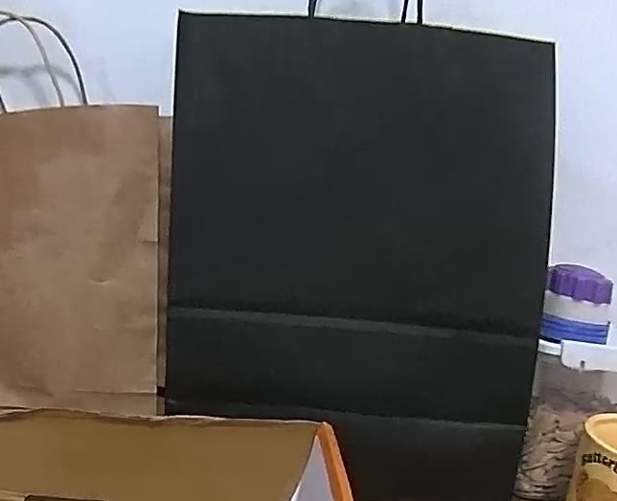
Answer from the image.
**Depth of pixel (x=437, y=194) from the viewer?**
Its depth is about 46.1 cm.

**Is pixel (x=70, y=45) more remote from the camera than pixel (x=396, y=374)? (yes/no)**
yes

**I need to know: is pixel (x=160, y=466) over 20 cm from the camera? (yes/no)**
yes

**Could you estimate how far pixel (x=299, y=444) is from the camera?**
About 43.0 cm.

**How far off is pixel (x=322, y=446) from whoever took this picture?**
That's 40.7 cm.

